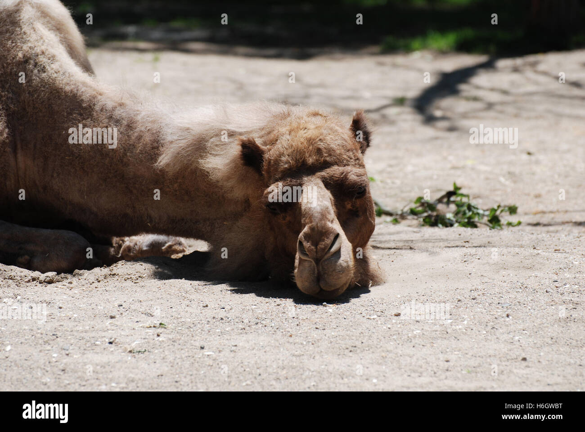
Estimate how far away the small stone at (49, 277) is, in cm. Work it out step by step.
Endpoints: (39, 277), (57, 277)
True size ≈ 12.4 cm
Size in the image = 57 - 39 = 18 px
Focal length ≈ 650 px
Distance = focal length · true size / size in the image = 650 · 12.4 / 18 = 447.8 cm
